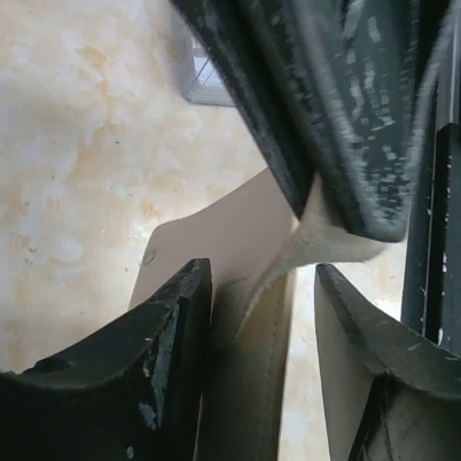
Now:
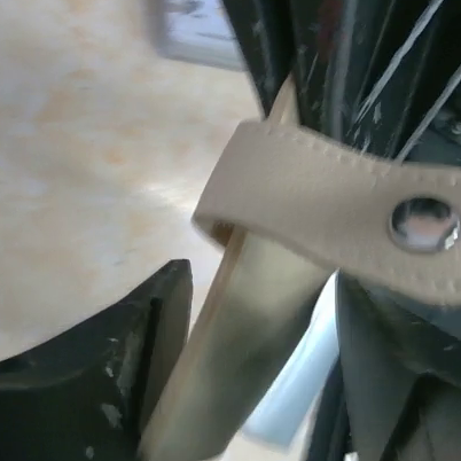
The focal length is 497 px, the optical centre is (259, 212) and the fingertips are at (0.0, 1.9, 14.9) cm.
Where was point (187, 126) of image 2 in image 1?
[222, 171]
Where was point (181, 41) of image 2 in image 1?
[206, 85]
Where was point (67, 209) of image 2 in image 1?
[107, 268]
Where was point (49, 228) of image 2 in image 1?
[89, 292]
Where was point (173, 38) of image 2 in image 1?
[197, 83]
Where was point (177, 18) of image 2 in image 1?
[199, 63]
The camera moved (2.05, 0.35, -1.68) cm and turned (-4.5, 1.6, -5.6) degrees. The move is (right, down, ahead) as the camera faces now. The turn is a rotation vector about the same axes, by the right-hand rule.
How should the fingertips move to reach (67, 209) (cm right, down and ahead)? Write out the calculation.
In image 1: (107, 268)
Lens distortion: small
Without the rotation = (107, 268) rotated by (4.5, -1.6, 5.6) degrees = (90, 213)
Parallax in x = 90 - 67 = 23 px
Pixels from centre = 90 - 259 = -169 px
Depth = (focal length * move right - pixels from centre * move ahead) / parallax = (497 * 2.05 - (-169) * (-1.68)) / 23 = (1018.85 - 283.92) / 23 = 734.93 / 23 = 32.0 cm
Right of the camera = (x - centre x) * depth / focal length = (67 - 259) * 32.0 / 497 = -12.4 cm
Down from the camera = (y - centre y) * depth / focal length = (209 - 212) * 32.0 / 497 = -0.2 cm
From the fingertips = (right, down, depth) - fingertips = (-12.4, -0.2, 32.0) - (0.0, 1.9, 14.9) = (-12.4, -2.1, 17.1) cm
Between the fingers? no
